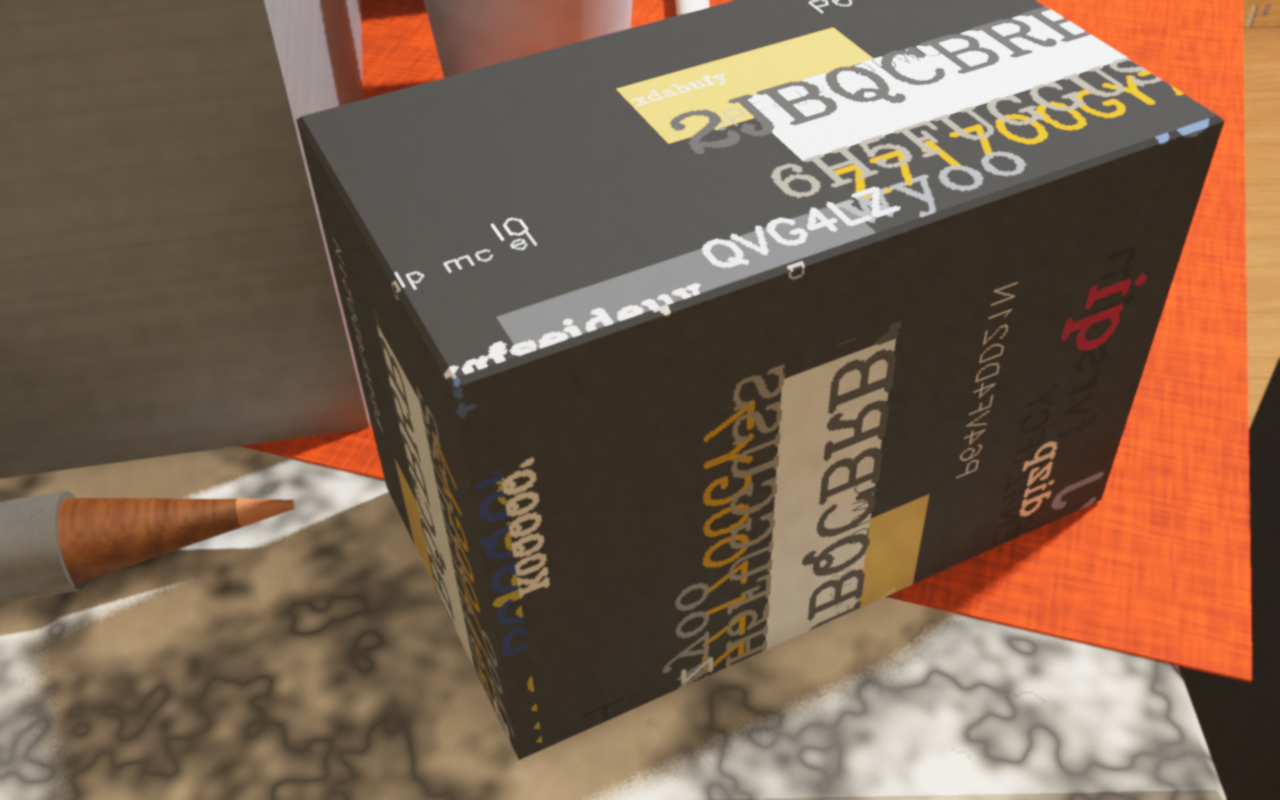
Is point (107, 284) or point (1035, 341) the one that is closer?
point (1035, 341)

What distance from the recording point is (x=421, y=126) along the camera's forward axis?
0.192 m

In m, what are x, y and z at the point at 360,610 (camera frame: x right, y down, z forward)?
(-0.051, 0.038, 0.233)

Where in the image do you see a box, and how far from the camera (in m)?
[746, 320], 0.168 m

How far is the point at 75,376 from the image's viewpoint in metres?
0.245

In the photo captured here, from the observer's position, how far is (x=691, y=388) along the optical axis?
17.1cm

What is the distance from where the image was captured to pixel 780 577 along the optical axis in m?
0.210

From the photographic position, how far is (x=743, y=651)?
0.721 ft

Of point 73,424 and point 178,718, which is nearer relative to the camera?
point 178,718

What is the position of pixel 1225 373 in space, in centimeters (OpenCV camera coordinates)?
(12.3, -0.6, 27.0)

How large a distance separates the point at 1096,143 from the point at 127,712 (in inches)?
7.08

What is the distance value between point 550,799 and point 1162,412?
0.147 m

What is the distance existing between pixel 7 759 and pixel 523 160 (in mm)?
132

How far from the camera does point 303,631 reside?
23.0 cm

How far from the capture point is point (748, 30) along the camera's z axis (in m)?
0.210

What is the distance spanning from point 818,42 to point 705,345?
0.067 meters

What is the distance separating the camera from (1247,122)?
2.029 m

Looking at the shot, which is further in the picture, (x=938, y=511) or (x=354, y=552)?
(x=354, y=552)
